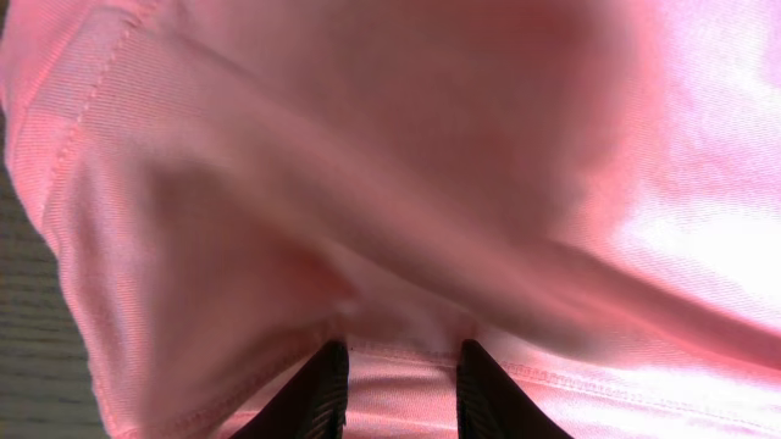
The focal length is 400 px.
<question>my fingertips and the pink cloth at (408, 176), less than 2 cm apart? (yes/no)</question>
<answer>No.</answer>
